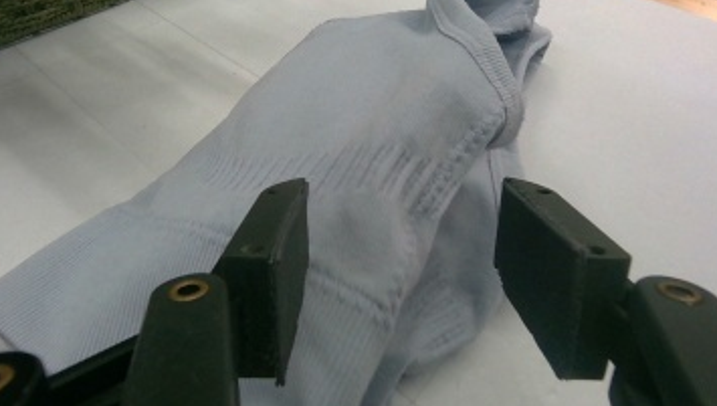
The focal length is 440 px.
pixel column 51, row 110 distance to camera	10 inches
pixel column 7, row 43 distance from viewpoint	12 inches
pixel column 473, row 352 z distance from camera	7 inches
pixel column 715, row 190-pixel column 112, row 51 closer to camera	Pixel column 715, row 190
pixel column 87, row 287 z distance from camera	6 inches
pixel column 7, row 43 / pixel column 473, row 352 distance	14 inches
